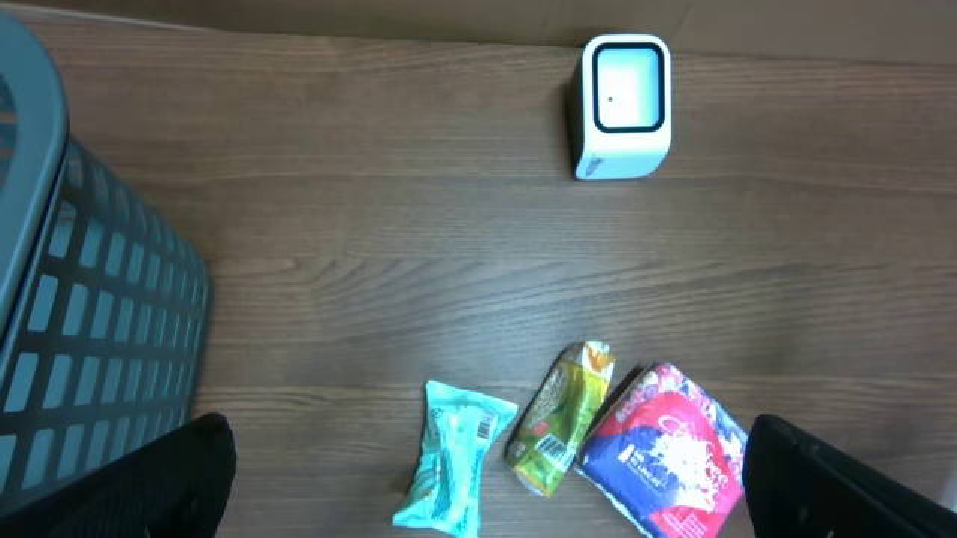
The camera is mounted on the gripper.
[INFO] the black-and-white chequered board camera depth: No black-and-white chequered board in this image
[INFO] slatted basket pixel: column 90, row 299
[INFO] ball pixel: Not in view
